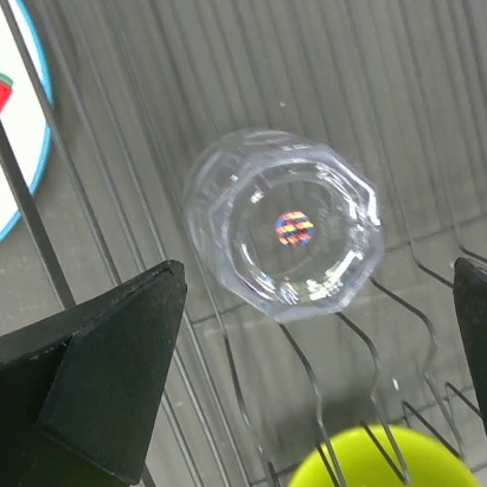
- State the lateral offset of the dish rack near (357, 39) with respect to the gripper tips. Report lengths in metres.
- 0.023 metres to the right, more or less.
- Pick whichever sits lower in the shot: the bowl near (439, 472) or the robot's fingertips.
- In the shot, the bowl near (439, 472) appears lower than the robot's fingertips.
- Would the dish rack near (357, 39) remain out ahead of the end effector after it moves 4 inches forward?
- Yep
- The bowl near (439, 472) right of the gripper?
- Yep
